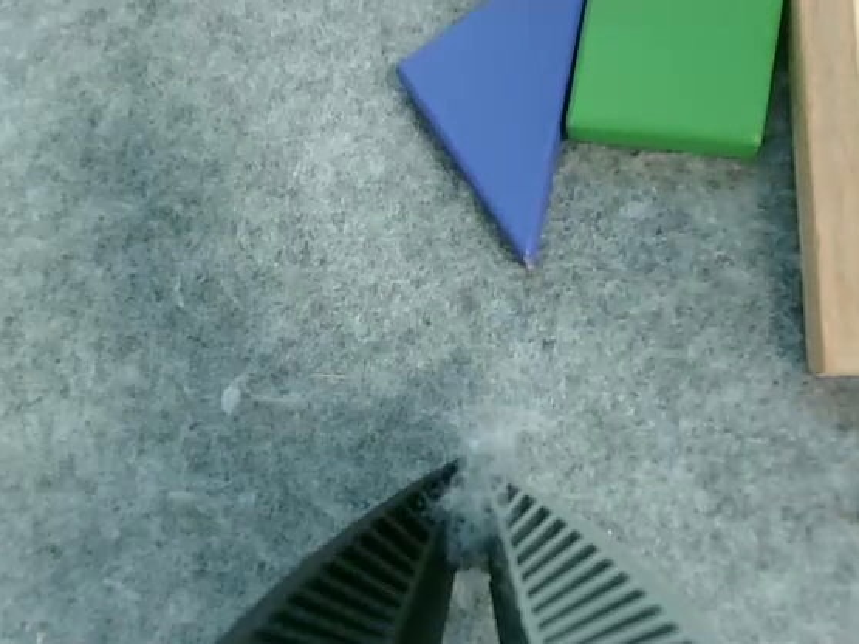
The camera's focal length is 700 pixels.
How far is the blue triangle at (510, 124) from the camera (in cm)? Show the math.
Actual size ≈ 2.8 cm
Edge pixels: (419, 109), (561, 133)
Apparent size = √((561 − 419)² + (133 − 109)²) = 144 px
Distance = focal length × actual size ÷ apparent size = 700 × 2.8 ÷ 144 = 13.6 cm
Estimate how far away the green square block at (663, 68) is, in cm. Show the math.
Actual size ≈ 3.5 cm
Edge pixels: (576, 59), (771, 80)
Apparent size = √((771 − 576)² + (80 − 59)²) = 196 px
Distance = focal length × actual size ÷ apparent size = 700 × 3.5 ÷ 196 = 12.5 cm
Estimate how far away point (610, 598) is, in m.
0.090
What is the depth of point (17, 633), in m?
0.151
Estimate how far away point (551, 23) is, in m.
0.134
